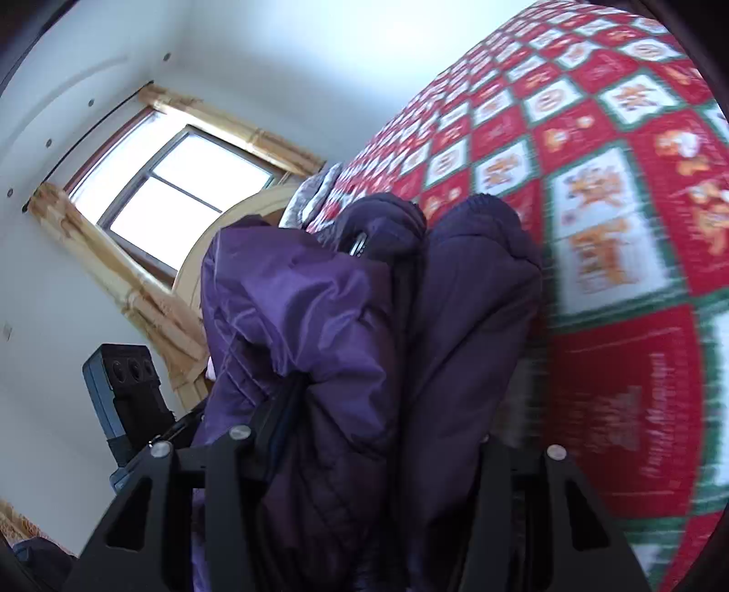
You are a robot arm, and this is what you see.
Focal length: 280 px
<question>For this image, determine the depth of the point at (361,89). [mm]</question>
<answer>1658 millimeters.</answer>
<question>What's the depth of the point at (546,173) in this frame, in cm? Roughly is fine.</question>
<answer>18 centimeters.</answer>
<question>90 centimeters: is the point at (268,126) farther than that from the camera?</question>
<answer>Yes.</answer>
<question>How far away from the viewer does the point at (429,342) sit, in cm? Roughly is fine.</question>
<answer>10 centimeters.</answer>
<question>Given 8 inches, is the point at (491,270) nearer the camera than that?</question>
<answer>Yes.</answer>
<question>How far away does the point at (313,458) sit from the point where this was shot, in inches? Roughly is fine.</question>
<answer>3 inches.</answer>
